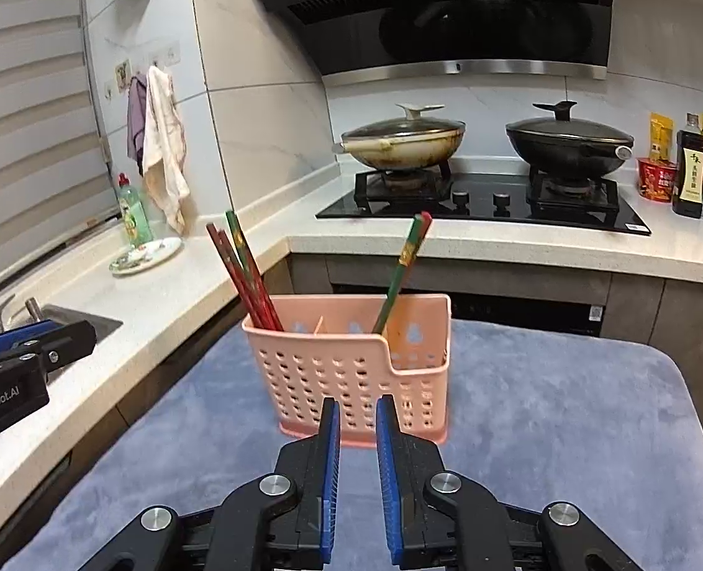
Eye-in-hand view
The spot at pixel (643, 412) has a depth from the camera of 334 mm.
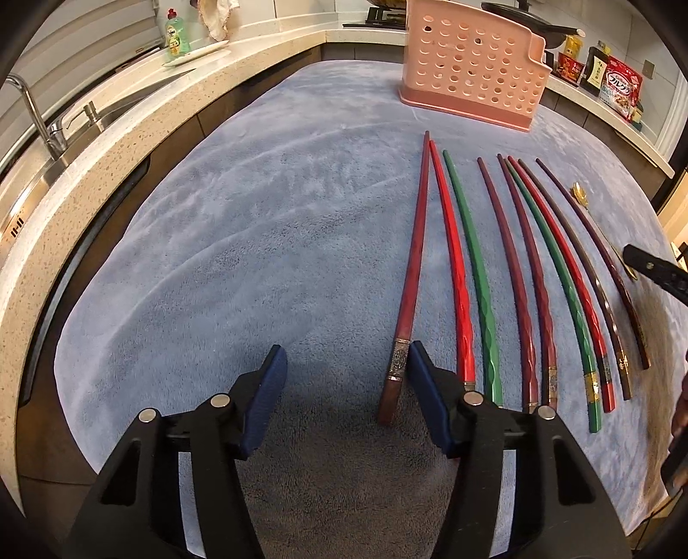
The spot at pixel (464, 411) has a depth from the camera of 67 mm.
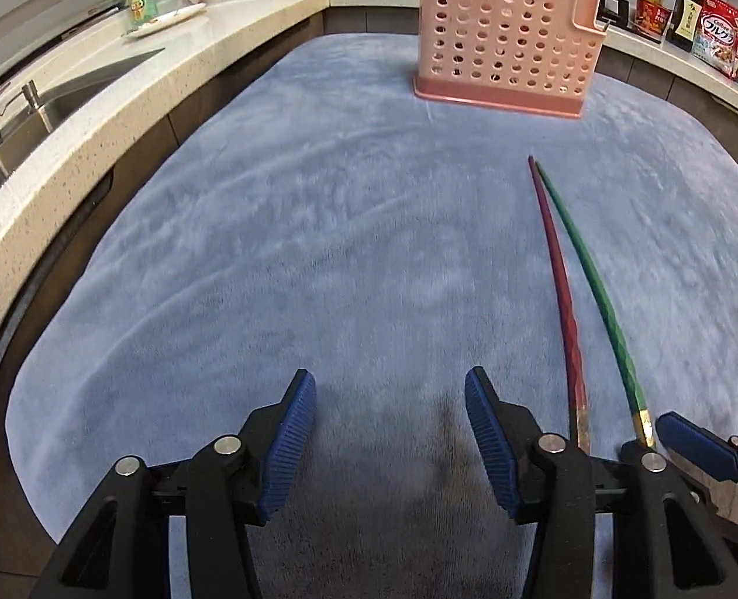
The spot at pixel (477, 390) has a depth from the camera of 106 mm.
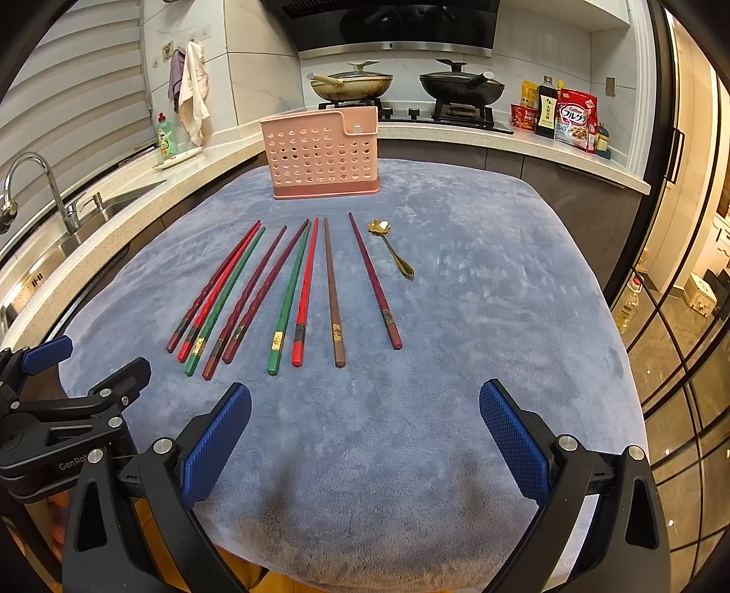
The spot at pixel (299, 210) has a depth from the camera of 410 mm.
